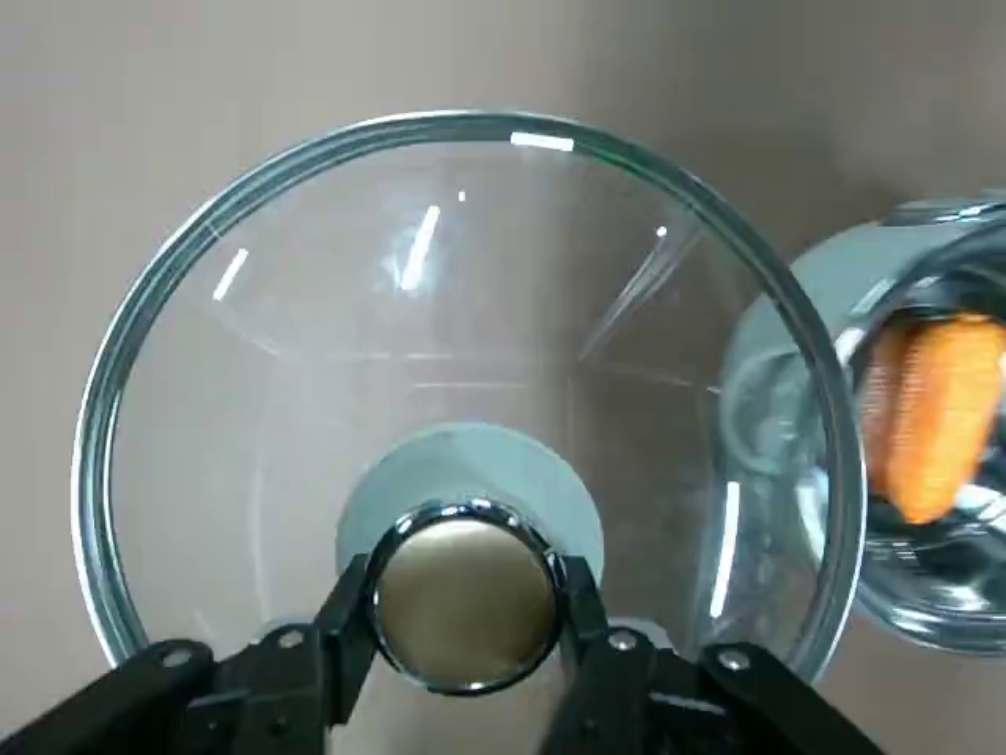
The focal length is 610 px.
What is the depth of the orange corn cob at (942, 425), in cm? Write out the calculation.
True span ≈ 13.2 cm
Edge pixels: (925, 523), (962, 317)
Span in pixels = sqrt((962 - 925)^2 + (523 - 317)^2) = 209 px
Distance from the camera = focal length * true span / span in pixels = 610 * 13.2 / 209 = 38.5 cm
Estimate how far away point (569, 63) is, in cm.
40.2
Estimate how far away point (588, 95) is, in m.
0.405
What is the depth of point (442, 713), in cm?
48.8
